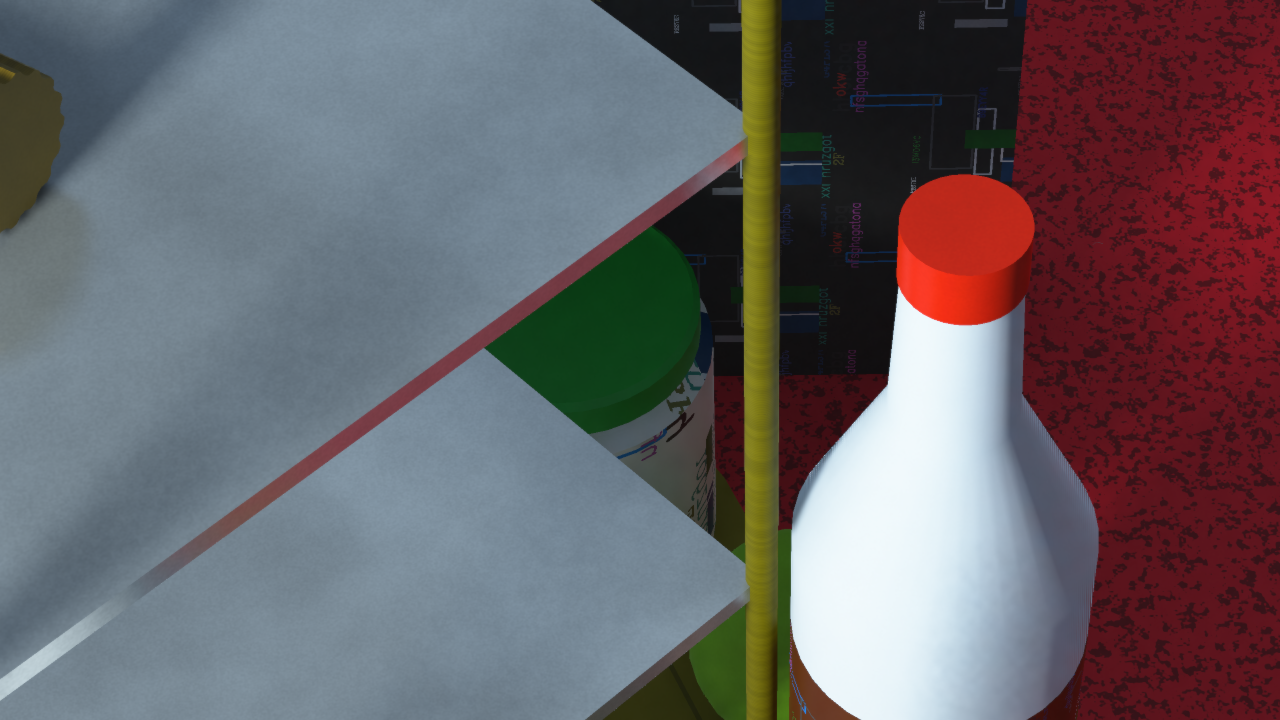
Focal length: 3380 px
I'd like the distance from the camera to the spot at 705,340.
Looks like 999 millimetres.
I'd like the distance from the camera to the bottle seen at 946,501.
Looks like 795 millimetres.
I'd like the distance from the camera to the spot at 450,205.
Looks like 709 millimetres.
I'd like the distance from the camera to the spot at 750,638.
Looks like 865 millimetres.
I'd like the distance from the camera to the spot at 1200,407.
Looks like 1097 millimetres.
